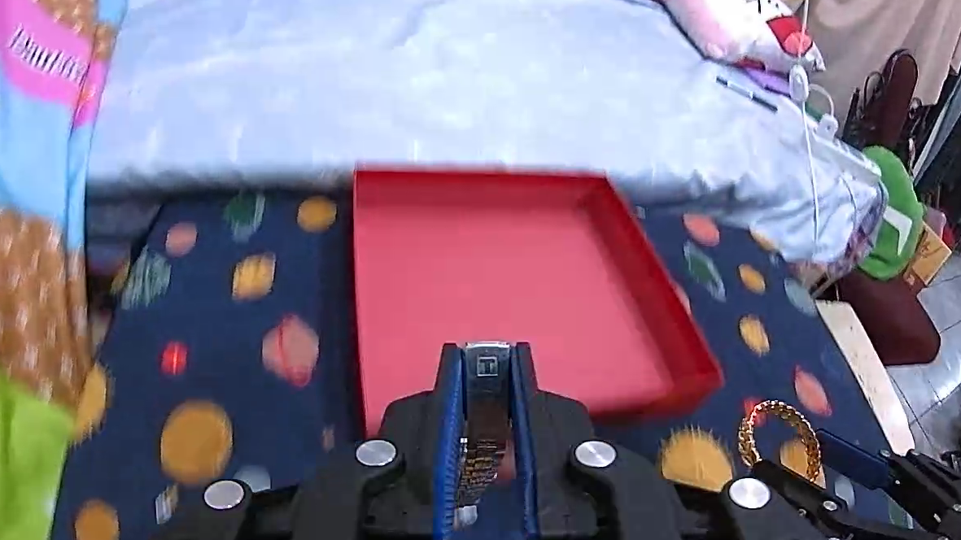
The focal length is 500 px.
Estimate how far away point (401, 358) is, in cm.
33.8
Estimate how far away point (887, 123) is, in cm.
103.6
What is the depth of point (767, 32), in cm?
92.8
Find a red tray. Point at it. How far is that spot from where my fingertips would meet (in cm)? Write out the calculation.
Where the fingertips would meet: at (484, 357), depth ≈ 13.1 cm
Red tray: at (550, 261), depth ≈ 44.1 cm
Forward = object depth - fingertip depth = 44.1 - 13.1 = 31.0 cm
Right of the fingertips ≈ 5.8 cm
Down from the fingertips ≈ -0.4 cm
Distance = √(forward² + right² + down²) = √(31.0² + 5.8² + (-0.4)²) = 31.5 cm
